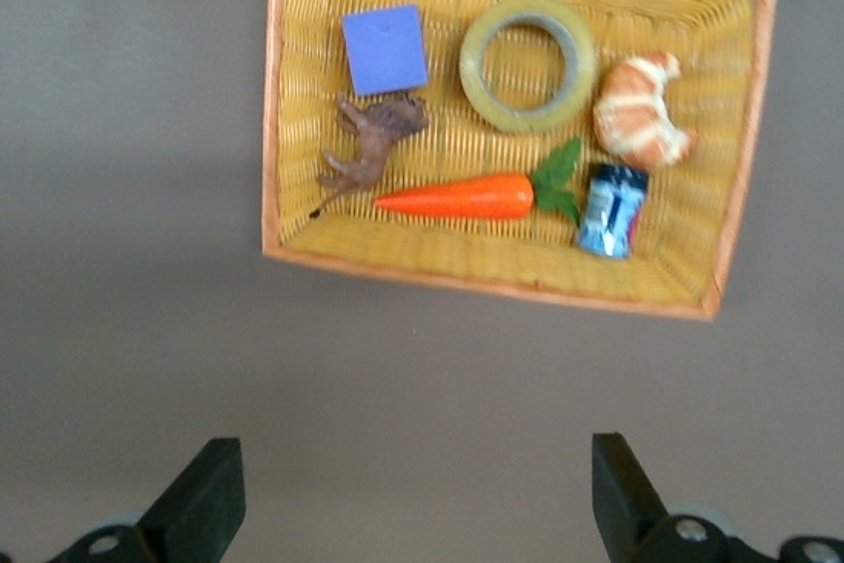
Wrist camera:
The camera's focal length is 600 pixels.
1. Which half of the photo, right or left, would you crop off to get rid of the part of the whole tray at (747, 133)?
Right
2. Placing a thin print of this photo face up on a lightbox and looking down, which side would the whole tray at (747, 133) appear on: right or left?
Right
